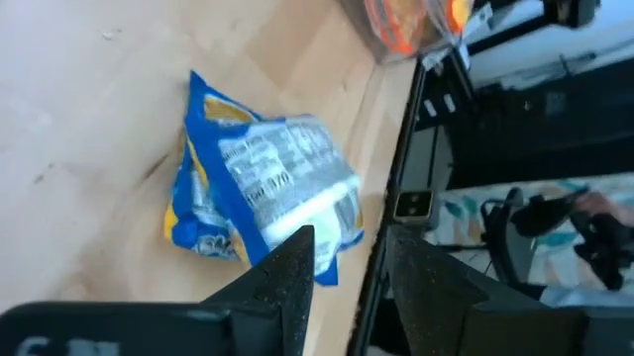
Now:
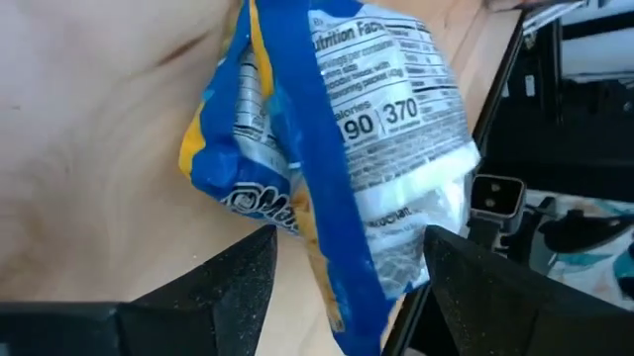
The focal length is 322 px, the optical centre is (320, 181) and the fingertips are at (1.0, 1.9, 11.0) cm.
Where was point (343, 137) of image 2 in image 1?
[250, 201]
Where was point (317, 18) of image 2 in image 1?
[223, 145]
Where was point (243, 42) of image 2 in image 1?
[189, 159]
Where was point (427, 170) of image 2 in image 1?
[301, 208]
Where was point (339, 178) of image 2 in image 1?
[251, 224]
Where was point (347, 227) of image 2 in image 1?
[262, 250]
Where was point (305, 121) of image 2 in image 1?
[227, 198]
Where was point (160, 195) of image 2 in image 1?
[156, 257]
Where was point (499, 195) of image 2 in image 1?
[418, 203]
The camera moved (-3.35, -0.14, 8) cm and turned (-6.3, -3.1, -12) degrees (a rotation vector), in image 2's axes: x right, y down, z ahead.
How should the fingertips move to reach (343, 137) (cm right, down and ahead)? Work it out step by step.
Same point in image 1: (250, 201)
Lens distortion: small
Corrected for the turn = (250, 201) rotated by (6.3, 3.1, 12) degrees = (269, 153)
Disparity in x = 269 - 343 = -74 px
Pixels from centre = 269 - 320 = -51 px
Depth = (focal length * move right - pixels from centre * move ahead) / disparity = (322 * (-3.35) - (-51) * 8) / (-74) = (-1078.7 - (-408)) / (-74) = -670.7 / (-74) = 9.1 cm
Right of the camera = (x - centre x) * depth / focal length = (343 - 320) * 9.1 / 322 = 0.6 cm
Down from the camera = (y - centre y) * depth / focal length = (137 - 181) * 9.1 / 322 = -1.2 cm
Offset = (right, down, depth) - fingertips = (0.6, -1.2, 9.1) - (1.0, 1.9, 11.0) = (-0.4, -3.1, -1.9) cm
Would the fingertips close on that exact spot? no
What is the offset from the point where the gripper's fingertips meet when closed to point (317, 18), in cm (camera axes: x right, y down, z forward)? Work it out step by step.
Same point in image 1: (223, 145)
Lens distortion: small
Corrected for the turn = (223, 145) rotated by (6.3, 3.1, 12) degrees = (253, 92)
Disparity in y = 92 - 18 = 74 px
Pixels from centre = 92 - 181 = -89 px
Depth = (focal length * move down - pixels from centre * move ahead) / disparity = (322 * (-0.14) - (-89) * 8) / 74 = (-45.08 - (-712)) / 74 = 666.92 / 74 = 9.0 cm
Right of the camera = (x - centre x) * depth / focal length = (317 - 320) * 9.0 / 322 = -0.1 cm
Down from the camera = (y - centre y) * depth / focal length = (18 - 181) * 9.0 / 322 = -4.6 cm
Offset = (right, down, depth) - fingertips = (-0.1, -4.6, 9.0) - (1.0, 1.9, 11.0) = (-1.1, -6.5, -2.0) cm
Would the fingertips close on that exact spot? no
